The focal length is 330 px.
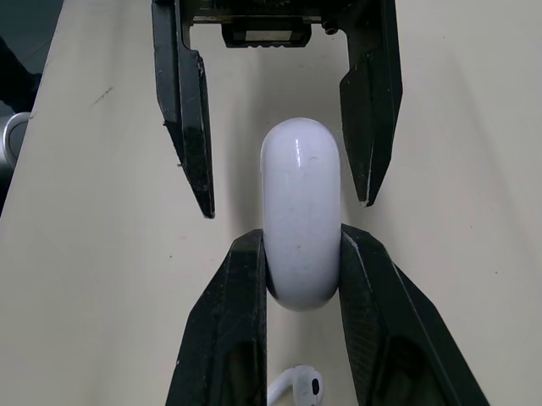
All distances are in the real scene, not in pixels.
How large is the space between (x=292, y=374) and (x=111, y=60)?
0.699ft

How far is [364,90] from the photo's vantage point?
11.4 cm

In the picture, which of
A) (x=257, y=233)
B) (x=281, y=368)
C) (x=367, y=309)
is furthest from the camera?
(x=281, y=368)

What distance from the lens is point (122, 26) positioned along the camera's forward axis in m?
0.219

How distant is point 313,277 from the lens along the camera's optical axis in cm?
8.0

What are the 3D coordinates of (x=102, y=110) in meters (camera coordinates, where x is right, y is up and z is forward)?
(-0.103, 0.057, 0.200)

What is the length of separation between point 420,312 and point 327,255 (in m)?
0.025

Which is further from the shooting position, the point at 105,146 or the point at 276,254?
the point at 105,146

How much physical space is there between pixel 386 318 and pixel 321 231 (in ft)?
0.084

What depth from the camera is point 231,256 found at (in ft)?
0.243

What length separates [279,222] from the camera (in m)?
0.081

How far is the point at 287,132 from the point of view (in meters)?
0.083

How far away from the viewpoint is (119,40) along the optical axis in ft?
0.709

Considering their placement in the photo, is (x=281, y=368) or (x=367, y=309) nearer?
(x=367, y=309)

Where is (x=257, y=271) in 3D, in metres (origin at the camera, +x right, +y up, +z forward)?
(-0.003, -0.014, 0.070)

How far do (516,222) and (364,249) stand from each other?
0.157 meters

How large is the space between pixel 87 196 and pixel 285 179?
0.478 feet

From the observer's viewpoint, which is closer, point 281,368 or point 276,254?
point 276,254

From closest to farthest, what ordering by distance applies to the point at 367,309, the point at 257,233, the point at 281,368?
the point at 367,309, the point at 257,233, the point at 281,368

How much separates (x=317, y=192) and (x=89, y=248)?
143 millimetres

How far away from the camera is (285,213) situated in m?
0.080

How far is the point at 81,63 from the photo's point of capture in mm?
209

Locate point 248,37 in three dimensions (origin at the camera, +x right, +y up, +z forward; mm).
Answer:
(-10, 67, 132)
